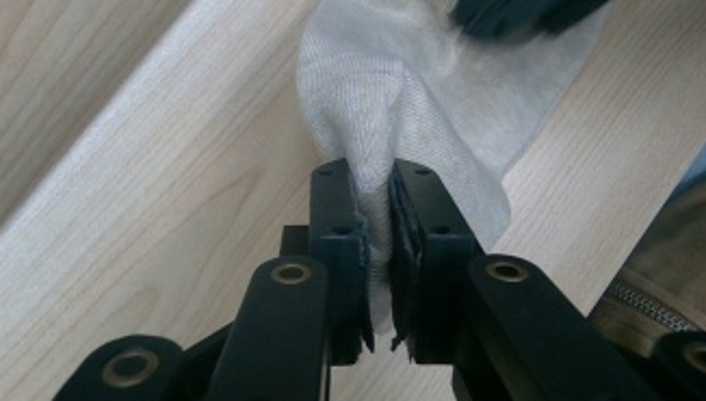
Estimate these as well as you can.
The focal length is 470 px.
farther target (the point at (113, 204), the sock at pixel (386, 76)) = The point at (113, 204)
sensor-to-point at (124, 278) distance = 5.7 inches
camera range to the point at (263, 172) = 6.1 inches
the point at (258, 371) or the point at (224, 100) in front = The point at (258, 371)
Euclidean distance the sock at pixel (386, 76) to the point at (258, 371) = 2.8 inches
